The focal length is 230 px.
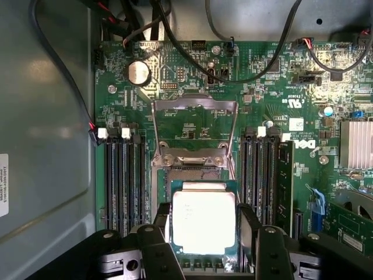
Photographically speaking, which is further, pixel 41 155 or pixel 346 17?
pixel 346 17

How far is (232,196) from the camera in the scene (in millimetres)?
142

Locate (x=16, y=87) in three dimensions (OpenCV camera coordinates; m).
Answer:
(-0.088, -0.028, 0.117)

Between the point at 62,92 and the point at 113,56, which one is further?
the point at 113,56

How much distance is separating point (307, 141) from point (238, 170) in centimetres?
6.9

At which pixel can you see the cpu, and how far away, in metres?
(204, 218), 0.141 metres

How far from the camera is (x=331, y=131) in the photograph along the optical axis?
0.209 m

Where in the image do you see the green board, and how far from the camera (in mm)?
[192, 125], 210 mm

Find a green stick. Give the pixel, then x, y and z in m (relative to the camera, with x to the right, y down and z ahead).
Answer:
[285, 175], at (0.082, 0.027, 0.189)

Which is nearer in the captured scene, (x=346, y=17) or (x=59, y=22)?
(x=59, y=22)

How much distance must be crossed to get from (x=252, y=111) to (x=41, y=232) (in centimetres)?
18.4

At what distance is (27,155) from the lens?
12.6 centimetres

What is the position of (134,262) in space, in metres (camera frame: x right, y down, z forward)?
(-0.022, 0.051, 0.097)

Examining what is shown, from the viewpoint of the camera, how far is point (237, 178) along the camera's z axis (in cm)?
21.0

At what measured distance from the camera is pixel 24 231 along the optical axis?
0.408 ft

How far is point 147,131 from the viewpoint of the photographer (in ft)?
0.692

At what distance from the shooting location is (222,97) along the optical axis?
0.208m

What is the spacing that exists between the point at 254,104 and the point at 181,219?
0.124m

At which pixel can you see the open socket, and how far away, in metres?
[192,173], 0.207 metres

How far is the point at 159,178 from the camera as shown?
211 millimetres

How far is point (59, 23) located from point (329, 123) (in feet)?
0.759
